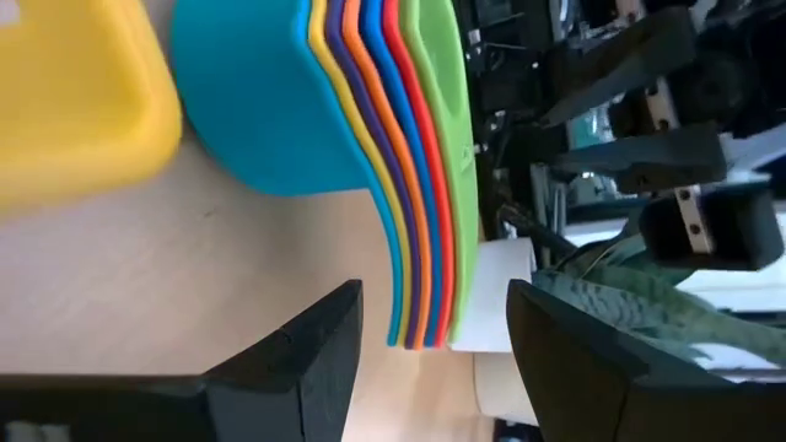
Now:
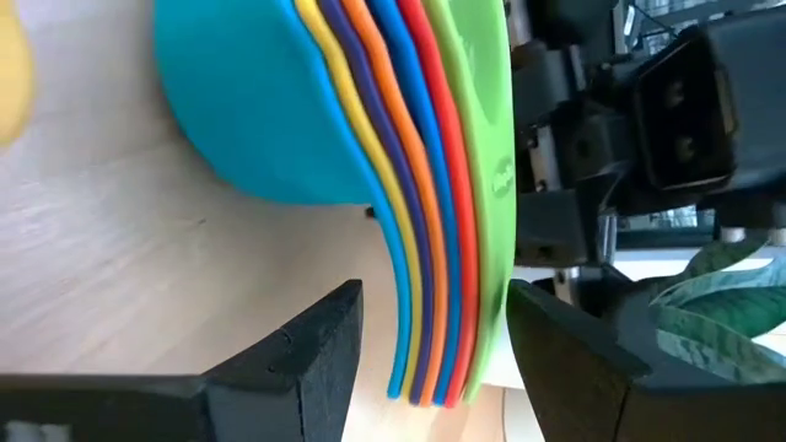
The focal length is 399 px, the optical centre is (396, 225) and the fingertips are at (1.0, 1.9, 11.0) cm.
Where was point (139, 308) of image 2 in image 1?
[158, 298]
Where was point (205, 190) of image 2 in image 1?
[211, 185]
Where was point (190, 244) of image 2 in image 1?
[202, 236]
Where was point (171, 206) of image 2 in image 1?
[183, 201]
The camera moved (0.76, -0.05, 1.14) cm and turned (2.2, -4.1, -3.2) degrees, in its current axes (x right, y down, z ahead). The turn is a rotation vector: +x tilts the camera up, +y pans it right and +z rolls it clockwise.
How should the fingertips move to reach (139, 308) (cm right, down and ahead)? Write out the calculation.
Match in image 1: (158, 298)
Lens distortion: small
Without the rotation = (158, 298) rotated by (-2.2, 4.1, 3.2) degrees = (190, 299)
Disparity in x = 190 − 139 = 51 px
Pixels from centre = 190 − 396 = -206 px
Depth = (focal length × move right − pixels from centre × move ahead) ÷ disparity = (399 × 0.76 − (-206) × 1.14) ÷ 51 = (303.24 − (-234.84)) ÷ 51 = 538.08 ÷ 51 = 10.6 cm
Right of the camera = (x − centre x) × depth ÷ focal length = (139 − 396) × 10.6 ÷ 399 = -6.8 cm
Down from the camera = (y − centre y) × depth ÷ focal length = (308 − 225) × 10.6 ÷ 399 = 2.2 cm
From the fingertips = (right, down, depth) − fingertips = (-6.8, 2.2, 10.6) − (1.0, 1.9, 11.0) = (-7.8, 0.3, -0.4) cm
Between the fingers? no
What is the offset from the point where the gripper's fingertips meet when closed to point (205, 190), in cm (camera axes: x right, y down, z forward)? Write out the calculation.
Match in image 1: (211, 185)
Lens distortion: small
Without the rotation = (211, 185) rotated by (-2.2, 4.1, 3.2) degrees = (247, 192)
Disparity in x = 247 − 205 = 42 px
Pixels from centre = 247 − 396 = -149 px
Depth = (focal length × move right − pixels from centre × move ahead) ÷ disparity = (399 × 0.76 − (-149) × 1.14) ÷ 42 = (303.24 − (-169.86)) ÷ 42 = 473.1 ÷ 42 = 11.3 cm
Right of the camera = (x − centre x) × depth ÷ focal length = (205 − 396) × 11.3 ÷ 399 = -5.4 cm
Down from the camera = (y − centre y) × depth ÷ focal length = (190 − 225) × 11.3 ÷ 399 = -1.0 cm
From the fingertips = (right, down, depth) − fingertips = (-5.4, -1.0, 11.3) − (1.0, 1.9, 11.0) = (-6.4, -2.9, 0.3) cm
Between the fingers? no
